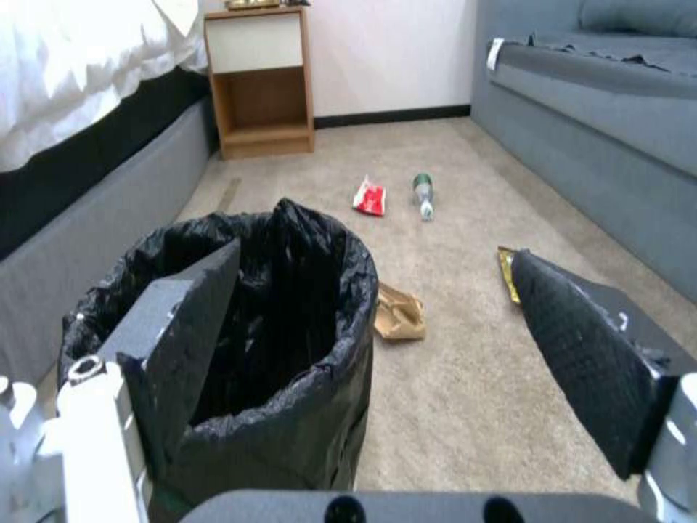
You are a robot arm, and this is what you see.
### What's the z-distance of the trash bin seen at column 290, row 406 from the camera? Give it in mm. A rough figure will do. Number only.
211

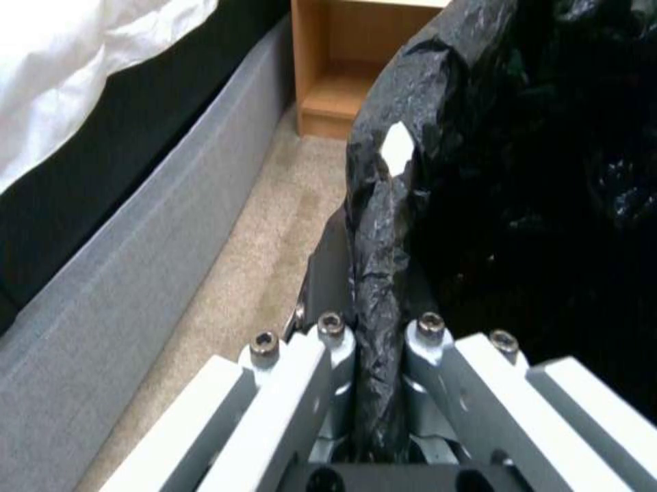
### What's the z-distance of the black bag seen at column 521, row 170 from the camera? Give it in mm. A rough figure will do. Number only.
178

